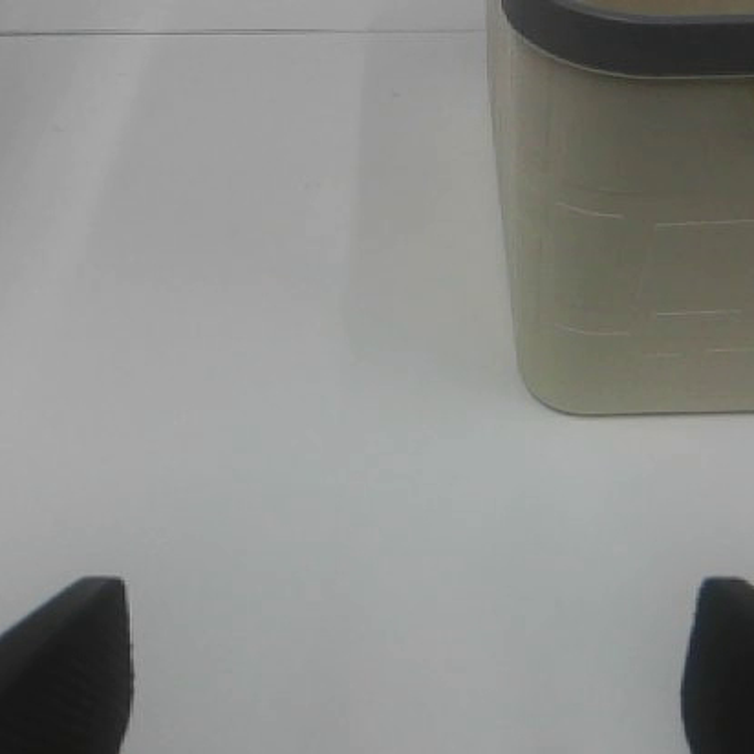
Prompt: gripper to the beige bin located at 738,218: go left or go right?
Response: right

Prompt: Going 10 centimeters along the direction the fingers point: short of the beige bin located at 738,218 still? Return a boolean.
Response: true

